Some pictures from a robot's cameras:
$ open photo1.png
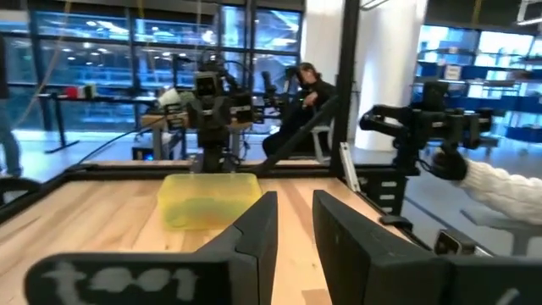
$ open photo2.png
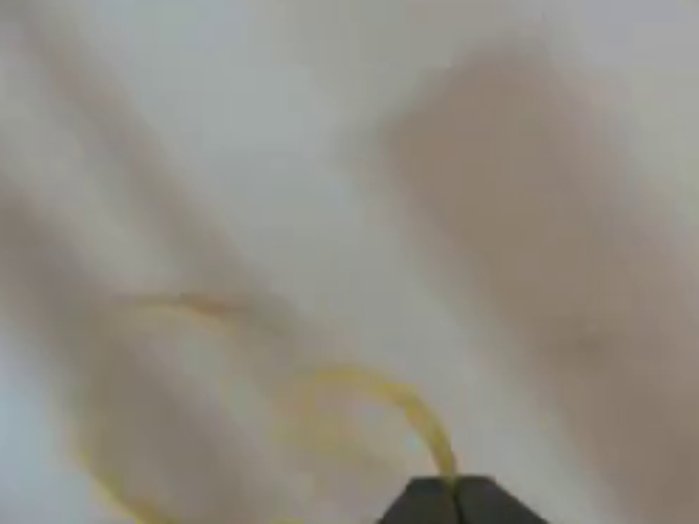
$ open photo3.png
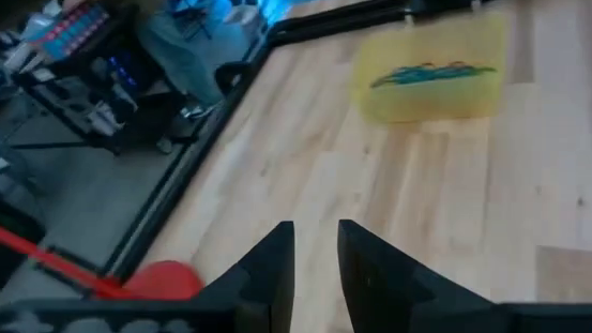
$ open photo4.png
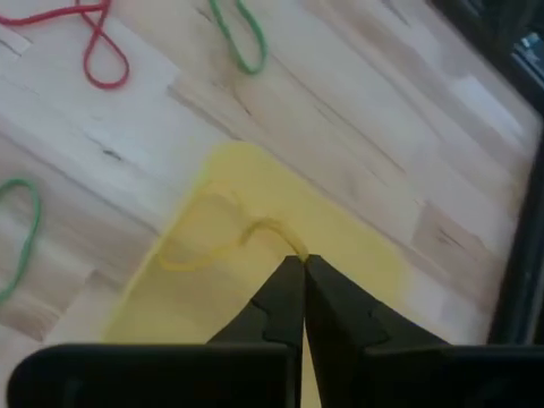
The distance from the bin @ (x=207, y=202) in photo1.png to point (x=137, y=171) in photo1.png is 0.4 m.
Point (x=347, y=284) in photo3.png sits 0.1 m from the camera.
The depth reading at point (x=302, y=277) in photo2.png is 0.2 m.
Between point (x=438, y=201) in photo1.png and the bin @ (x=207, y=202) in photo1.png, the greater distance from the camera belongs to point (x=438, y=201) in photo1.png.
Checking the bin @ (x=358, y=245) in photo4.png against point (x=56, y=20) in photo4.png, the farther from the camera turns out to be the bin @ (x=358, y=245) in photo4.png.
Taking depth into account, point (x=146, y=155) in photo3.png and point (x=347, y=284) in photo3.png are 2.6 m apart.
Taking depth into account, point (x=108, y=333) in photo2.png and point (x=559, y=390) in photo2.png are 0.1 m apart.
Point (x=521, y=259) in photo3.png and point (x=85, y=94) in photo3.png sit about 2.7 m from each other.
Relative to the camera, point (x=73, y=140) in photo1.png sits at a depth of 4.3 m.
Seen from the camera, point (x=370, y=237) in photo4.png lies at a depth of 0.3 m.
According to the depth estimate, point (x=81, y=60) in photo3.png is 1.8 m from the camera.
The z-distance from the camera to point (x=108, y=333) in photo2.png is 0.2 m.
